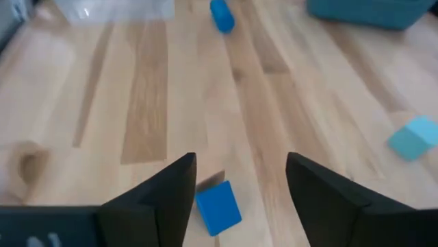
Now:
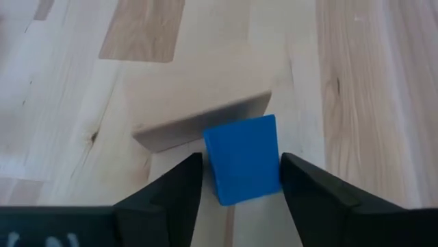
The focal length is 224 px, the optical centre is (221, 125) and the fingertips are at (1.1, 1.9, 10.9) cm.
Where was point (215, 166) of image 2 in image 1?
[203, 213]
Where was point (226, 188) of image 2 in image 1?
[212, 225]
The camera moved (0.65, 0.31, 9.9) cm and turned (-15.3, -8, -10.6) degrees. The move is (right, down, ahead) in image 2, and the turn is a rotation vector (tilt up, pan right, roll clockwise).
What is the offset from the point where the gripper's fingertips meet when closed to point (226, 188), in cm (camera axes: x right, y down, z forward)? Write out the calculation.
Same point in image 1: (212, 225)
Lens distortion: small
Corrected for the turn = (212, 225) rotated by (15.3, 8, 10.6) degrees = (231, 159)
Disparity in y = 159 − 188 = -29 px
Pixels from centre = 159 − 125 = 34 px
Depth = (focal length × move down − pixels from centre × move ahead) / disparity = (224 × 0.31 − 34 × 9.9) / (-29) = (69.44 − 336.6) / (-29) = -267.16 / (-29) = 9.2 cm
Right of the camera = (x − centre x) × depth / focal length = (226 − 221) × 9.2 / 224 = 0.2 cm
Down from the camera = (y − centre y) × depth / focal length = (188 − 125) × 9.2 / 224 = 2.6 cm
From the fingertips = (right, down, depth) − fingertips = (0.2, 2.6, 9.2) − (1.1, 1.9, 10.9) = (-0.9, 0.7, -1.7) cm
Between the fingers? yes
